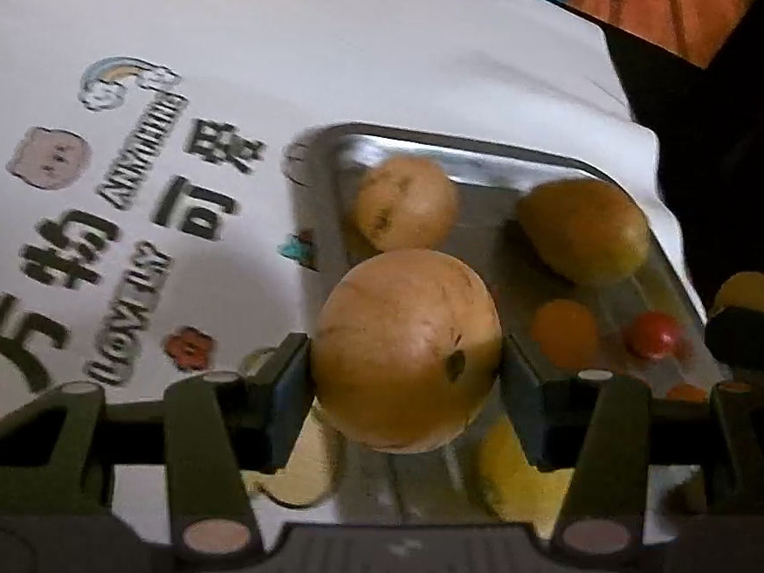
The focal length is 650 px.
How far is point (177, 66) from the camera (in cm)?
34.0
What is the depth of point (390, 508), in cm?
19.6
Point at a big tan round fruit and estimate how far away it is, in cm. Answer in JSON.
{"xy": [408, 336], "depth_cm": 13.3}
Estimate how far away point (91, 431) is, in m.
0.08
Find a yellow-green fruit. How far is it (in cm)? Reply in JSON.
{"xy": [587, 231], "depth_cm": 30.3}
